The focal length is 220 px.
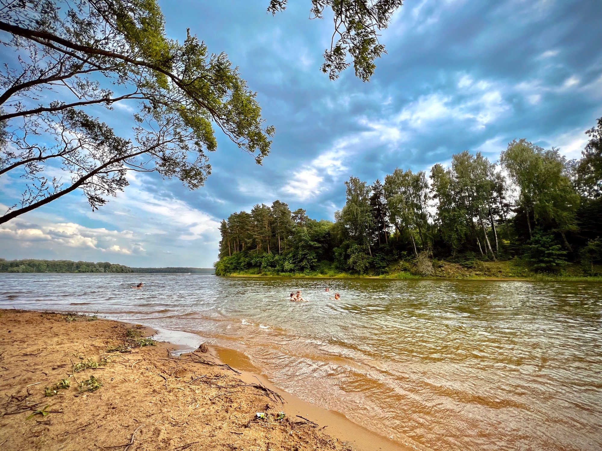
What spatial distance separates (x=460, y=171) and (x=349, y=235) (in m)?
19.8

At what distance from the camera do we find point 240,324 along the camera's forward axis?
9484mm

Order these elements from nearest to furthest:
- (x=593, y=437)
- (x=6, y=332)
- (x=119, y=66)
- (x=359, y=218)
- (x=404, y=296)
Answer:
(x=593, y=437)
(x=6, y=332)
(x=119, y=66)
(x=404, y=296)
(x=359, y=218)

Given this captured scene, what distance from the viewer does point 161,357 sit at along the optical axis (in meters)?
5.11

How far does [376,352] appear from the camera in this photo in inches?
235

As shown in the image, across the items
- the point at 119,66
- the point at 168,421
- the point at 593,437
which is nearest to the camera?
the point at 168,421

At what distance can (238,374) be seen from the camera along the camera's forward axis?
15.4 ft

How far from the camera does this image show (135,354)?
16.4ft

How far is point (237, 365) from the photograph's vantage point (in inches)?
211

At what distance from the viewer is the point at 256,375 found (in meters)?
4.82

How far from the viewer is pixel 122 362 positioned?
14.0 feet

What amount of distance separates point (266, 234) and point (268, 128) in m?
50.4

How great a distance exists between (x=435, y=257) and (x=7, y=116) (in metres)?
42.5

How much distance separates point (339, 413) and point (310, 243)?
43222 millimetres

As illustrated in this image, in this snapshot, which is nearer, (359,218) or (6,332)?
(6,332)

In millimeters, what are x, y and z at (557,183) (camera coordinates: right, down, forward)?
(28909, -4702, 25125)

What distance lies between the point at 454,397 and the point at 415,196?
36.0m

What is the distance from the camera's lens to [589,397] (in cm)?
395

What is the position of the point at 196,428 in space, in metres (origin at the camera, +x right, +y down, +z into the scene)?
(-1.15, 2.22, 2.44)

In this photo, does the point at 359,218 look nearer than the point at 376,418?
No

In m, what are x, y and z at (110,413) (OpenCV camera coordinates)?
(-2.24, 2.21, 2.62)

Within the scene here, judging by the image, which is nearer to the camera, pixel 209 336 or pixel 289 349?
pixel 289 349

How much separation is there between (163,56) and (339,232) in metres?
39.4
